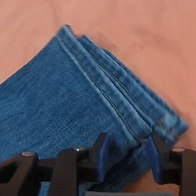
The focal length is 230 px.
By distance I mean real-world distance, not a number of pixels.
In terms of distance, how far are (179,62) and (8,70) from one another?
23.3cm

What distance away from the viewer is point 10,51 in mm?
344

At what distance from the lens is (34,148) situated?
192mm

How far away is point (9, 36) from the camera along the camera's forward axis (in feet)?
1.203

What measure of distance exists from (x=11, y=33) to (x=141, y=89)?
0.283 meters

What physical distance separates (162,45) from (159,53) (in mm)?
10

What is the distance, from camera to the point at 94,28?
0.289m

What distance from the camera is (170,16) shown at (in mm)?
251

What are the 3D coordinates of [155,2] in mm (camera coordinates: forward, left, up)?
(271, -69, 119)

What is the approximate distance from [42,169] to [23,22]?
13.11 inches

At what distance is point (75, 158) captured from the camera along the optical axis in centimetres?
9.5

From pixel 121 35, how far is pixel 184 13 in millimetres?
78

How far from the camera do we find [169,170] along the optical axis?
0.293 feet

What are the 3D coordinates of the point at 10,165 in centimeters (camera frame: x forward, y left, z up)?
(8.7, 3.5, -2.7)

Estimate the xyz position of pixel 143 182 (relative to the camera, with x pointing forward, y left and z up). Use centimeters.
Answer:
(15.2, -2.9, -5.8)

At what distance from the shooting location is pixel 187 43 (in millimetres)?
226

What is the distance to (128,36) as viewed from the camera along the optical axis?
0.859 ft
